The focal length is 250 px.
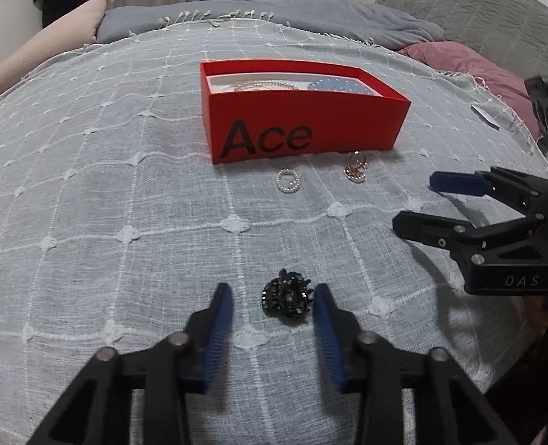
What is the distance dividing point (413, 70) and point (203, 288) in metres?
0.70

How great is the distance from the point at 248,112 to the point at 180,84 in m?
0.20

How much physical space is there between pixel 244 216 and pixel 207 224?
0.02 metres

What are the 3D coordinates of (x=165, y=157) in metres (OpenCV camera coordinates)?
(-0.085, -0.052, 0.181)

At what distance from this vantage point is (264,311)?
12.0 centimetres

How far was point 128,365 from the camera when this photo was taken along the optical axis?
0.210 feet

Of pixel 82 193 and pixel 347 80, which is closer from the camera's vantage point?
pixel 82 193

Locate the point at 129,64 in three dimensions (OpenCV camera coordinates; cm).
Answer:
(-27.5, -30.6, 35.1)

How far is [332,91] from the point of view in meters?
0.16

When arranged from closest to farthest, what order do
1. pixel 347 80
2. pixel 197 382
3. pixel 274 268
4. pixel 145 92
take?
pixel 197 382 < pixel 274 268 < pixel 347 80 < pixel 145 92

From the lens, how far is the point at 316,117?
0.580 feet

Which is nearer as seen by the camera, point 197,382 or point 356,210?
point 197,382

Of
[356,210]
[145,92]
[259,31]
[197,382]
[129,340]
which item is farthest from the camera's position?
[259,31]

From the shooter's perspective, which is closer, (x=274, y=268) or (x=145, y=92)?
(x=274, y=268)

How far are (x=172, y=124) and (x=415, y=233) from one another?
0.740 ft

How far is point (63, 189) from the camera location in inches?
6.05

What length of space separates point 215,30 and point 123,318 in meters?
0.77

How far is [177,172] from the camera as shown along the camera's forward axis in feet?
0.57

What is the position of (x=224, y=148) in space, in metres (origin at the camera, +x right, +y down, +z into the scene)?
(-0.036, -0.054, 0.175)

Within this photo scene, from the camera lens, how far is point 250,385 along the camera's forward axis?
0.313ft

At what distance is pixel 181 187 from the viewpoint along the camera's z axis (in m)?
0.17

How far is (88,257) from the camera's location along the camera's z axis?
0.414 feet

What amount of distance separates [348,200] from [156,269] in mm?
136
